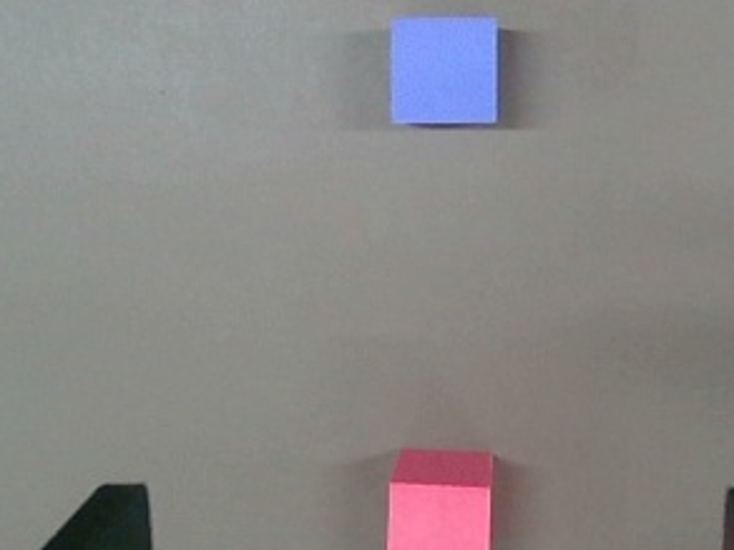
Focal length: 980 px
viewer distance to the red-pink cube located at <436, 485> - 0.579 m
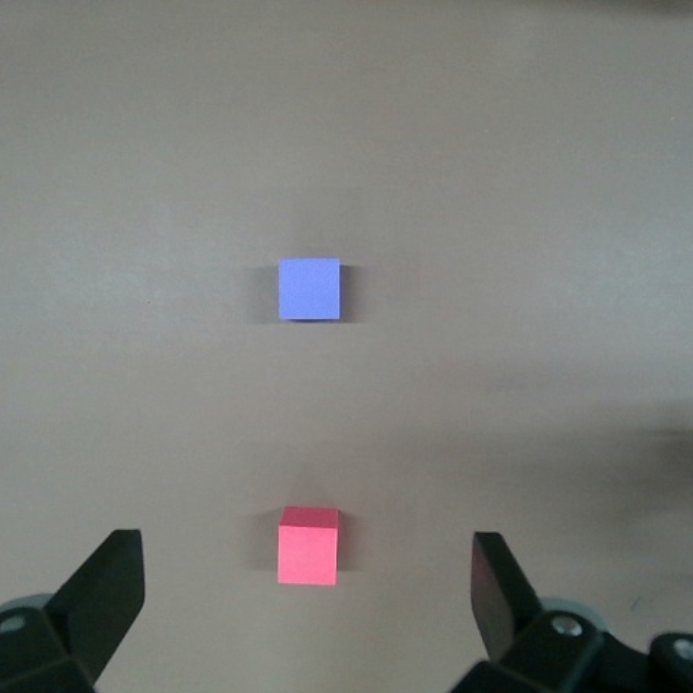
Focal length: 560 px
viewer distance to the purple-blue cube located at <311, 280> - 0.560 m
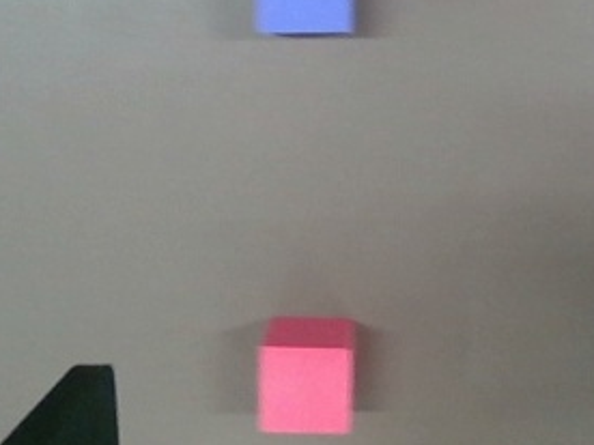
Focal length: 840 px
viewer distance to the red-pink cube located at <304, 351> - 0.571 m
